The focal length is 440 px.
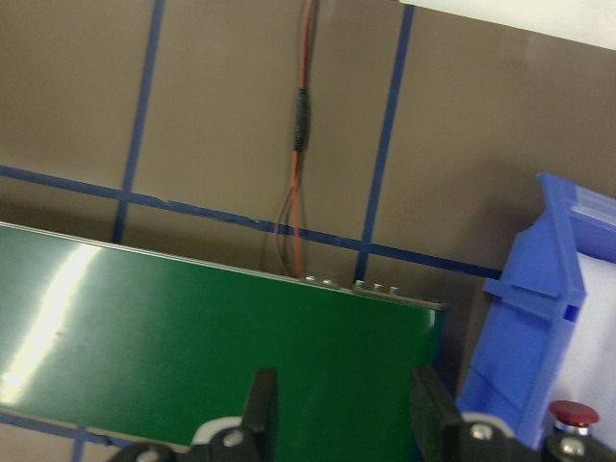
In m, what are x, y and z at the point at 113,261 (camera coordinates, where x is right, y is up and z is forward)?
(-0.161, -0.027, 0.357)

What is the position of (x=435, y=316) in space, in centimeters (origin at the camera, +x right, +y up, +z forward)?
(9.9, -7.1, 36.1)

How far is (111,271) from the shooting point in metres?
0.36

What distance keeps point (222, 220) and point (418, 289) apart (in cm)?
19.9

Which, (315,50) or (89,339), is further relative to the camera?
(315,50)

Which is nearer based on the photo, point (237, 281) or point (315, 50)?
point (237, 281)

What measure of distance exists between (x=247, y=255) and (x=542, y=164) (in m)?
0.30

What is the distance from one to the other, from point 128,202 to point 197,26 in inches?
7.14

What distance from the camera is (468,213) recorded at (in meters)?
0.43

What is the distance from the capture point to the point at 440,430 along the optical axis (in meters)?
0.12

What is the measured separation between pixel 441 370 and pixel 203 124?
12.92 inches

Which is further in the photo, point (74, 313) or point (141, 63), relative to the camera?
point (141, 63)

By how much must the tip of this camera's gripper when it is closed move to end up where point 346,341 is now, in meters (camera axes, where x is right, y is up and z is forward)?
(0.016, -0.031, 0.198)

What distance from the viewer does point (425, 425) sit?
0.14 m

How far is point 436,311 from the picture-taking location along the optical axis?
1.186 feet

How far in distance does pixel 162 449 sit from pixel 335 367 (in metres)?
0.27

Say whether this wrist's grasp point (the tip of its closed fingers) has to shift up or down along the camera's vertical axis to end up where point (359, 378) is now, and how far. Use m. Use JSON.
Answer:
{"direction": "down", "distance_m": 0.061}

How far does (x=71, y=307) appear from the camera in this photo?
1.174ft

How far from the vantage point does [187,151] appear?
1.398 ft

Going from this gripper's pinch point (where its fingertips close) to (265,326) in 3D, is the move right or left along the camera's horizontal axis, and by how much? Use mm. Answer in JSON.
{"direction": "left", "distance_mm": 50}

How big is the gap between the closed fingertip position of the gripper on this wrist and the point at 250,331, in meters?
0.21

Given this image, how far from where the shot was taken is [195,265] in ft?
1.17

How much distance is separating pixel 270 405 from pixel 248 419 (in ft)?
0.04

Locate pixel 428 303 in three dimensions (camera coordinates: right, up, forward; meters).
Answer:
(0.093, -0.061, 0.362)

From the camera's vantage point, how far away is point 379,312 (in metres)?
0.36
